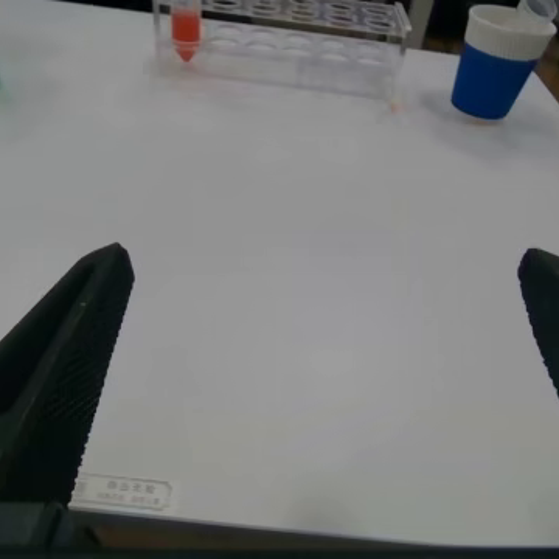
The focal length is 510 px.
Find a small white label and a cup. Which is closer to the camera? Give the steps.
Small white label: pixel (138, 494), depth: about 21.5 cm
Cup: pixel (503, 44), depth: about 44.1 cm
Compare the depths: 21.5 < 44.1
Answer: small white label
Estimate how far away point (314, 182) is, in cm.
39.6
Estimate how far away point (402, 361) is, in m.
0.282
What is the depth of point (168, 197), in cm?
36.2
